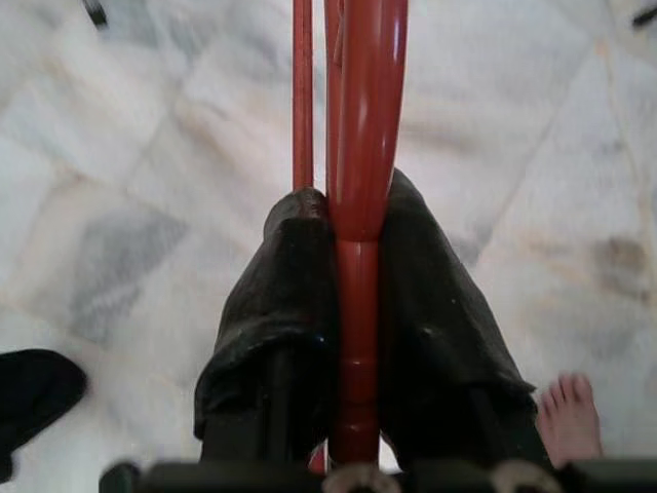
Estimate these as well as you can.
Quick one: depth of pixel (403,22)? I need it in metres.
0.060 metres
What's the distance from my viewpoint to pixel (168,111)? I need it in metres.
0.732 metres
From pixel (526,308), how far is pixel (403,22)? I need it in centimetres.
69.0 centimetres
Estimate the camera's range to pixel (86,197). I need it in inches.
27.8 inches
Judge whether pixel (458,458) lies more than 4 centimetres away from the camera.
yes
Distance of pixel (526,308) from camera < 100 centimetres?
yes
